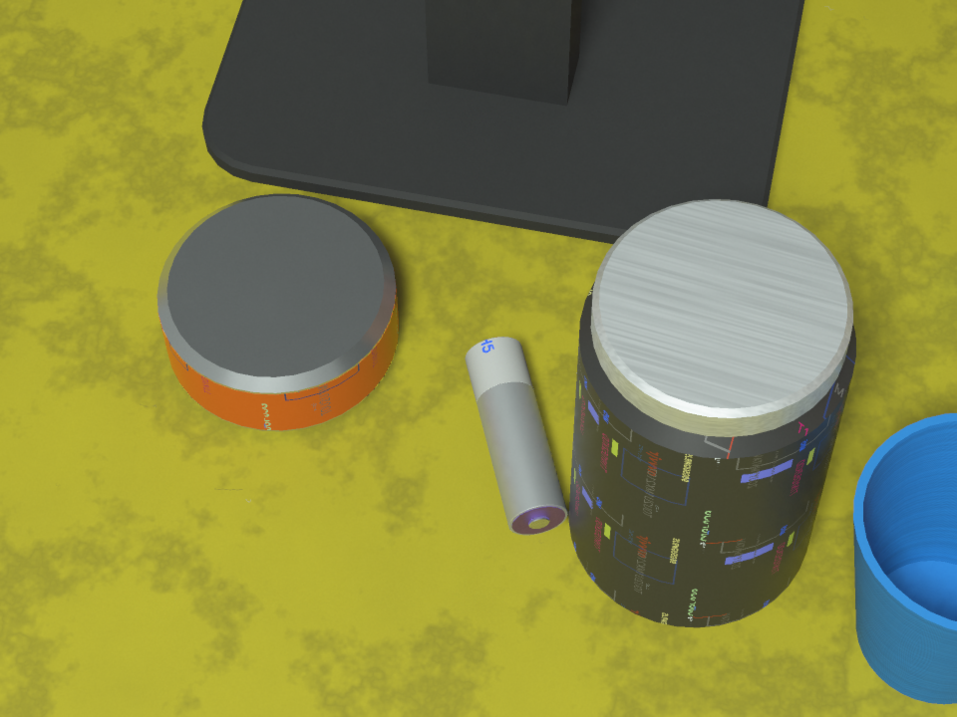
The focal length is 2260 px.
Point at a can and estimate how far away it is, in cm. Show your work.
Pixel: (279, 312)
Edges: (161, 325), (396, 299)
Size in the image = √((396 − 161)² + (325 − 299)²) = 236 px
Actual size ≈ 8.3 cm
Depth = focal length × actual size / size in the image = 2260 × 8.3 / 236 = 79.5 cm
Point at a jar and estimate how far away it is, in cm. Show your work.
Pixel: (707, 409)
Edges: (576, 405), (840, 421)
Size in the image = √((840 − 576)² + (421 − 405)²) = 264 px
Actual size ≈ 8.1 cm
Depth = focal length × actual size / size in the image = 2260 × 8.1 / 264 = 69.3 cm
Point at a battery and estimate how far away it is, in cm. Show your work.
Pixel: (515, 436)
Edges: (491, 339), (541, 532)
Size in the image = √((541 − 491)² + (532 − 339)²) = 199 px
Actual size ≈ 7.3 cm
Depth = focal length × actual size / size in the image = 2260 × 7.3 / 199 = 82.9 cm
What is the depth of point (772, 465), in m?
0.670
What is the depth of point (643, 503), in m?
0.698
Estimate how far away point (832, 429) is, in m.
0.685
